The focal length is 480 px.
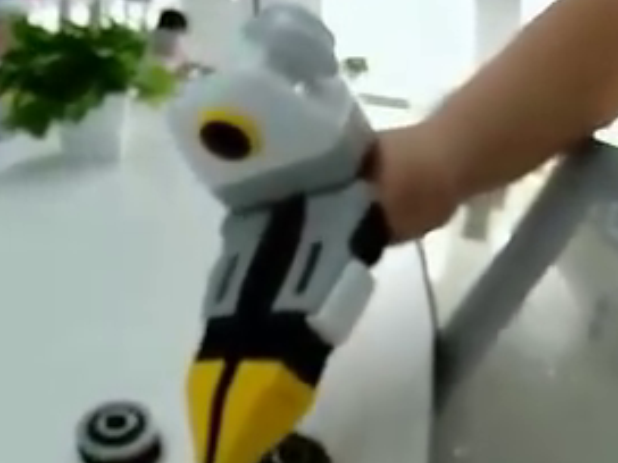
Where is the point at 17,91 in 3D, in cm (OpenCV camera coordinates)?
(-50.6, -29.1, 75.3)

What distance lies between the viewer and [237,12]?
467.4 centimetres

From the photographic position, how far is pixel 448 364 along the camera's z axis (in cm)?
34.6

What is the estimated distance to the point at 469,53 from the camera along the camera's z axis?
4739 mm

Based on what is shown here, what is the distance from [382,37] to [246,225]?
510.4cm

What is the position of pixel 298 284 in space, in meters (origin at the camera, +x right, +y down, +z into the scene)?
(-0.004, 0.021, 0.188)

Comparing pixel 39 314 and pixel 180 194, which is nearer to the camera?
pixel 39 314

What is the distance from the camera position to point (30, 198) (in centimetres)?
64.2

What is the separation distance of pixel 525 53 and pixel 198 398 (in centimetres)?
26.7

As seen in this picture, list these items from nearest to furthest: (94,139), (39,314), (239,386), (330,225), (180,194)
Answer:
(239,386) → (330,225) → (39,314) → (180,194) → (94,139)

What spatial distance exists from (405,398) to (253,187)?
0.160 m

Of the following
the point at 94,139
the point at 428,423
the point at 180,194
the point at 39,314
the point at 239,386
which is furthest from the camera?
the point at 94,139

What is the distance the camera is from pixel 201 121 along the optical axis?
7.61 inches

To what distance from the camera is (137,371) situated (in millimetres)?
281

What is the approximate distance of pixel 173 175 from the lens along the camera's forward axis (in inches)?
29.37

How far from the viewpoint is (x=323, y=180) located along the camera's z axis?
208 mm

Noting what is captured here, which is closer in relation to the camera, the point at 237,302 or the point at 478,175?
the point at 237,302

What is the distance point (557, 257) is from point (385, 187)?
0.479ft

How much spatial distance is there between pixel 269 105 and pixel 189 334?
0.649 ft

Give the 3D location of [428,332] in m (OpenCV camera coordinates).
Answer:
(0.093, 0.073, 0.360)

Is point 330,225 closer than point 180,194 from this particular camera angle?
Yes

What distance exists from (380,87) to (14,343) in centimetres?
504.3

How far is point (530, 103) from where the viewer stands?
0.850 ft
